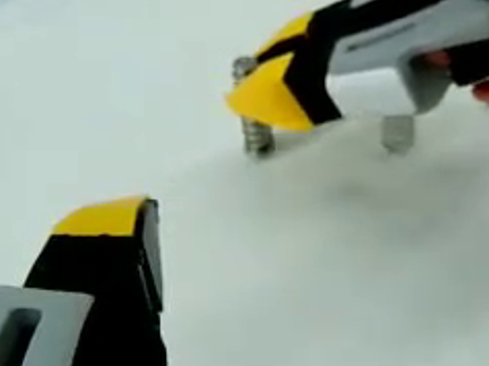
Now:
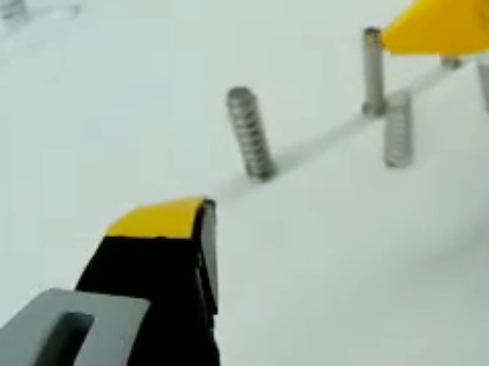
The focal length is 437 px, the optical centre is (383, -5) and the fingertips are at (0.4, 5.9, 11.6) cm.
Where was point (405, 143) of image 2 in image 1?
[405, 130]
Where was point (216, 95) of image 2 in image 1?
[220, 65]
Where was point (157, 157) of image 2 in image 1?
[151, 129]
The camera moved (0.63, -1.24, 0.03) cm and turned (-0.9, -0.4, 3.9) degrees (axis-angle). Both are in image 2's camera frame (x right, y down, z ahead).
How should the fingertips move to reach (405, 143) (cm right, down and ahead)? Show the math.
Match in image 1: (405, 130)
Lens distortion: too large to triangulate
Depth by eye ≈ 23.9 cm
Right of the camera ≈ 1.3 cm
Down from the camera ≈ 8.4 cm
Offset = (right, down, depth) - fingertips = (1.3, 8.4, 23.9) - (0.4, 5.9, 11.6) = (0.9, 2.5, 12.3) cm
Between the fingers? no
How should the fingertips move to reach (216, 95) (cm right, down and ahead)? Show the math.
Match in image 1: (220, 65)
Lens distortion: too large to triangulate
Depth by eye ≈ 27.8 cm
Right of the camera ≈ -11.4 cm
Down from the camera ≈ 6.8 cm
Offset = (right, down, depth) - fingertips = (-11.4, 6.8, 27.8) - (0.4, 5.9, 11.6) = (-11.8, 0.9, 16.2) cm
Between the fingers? no
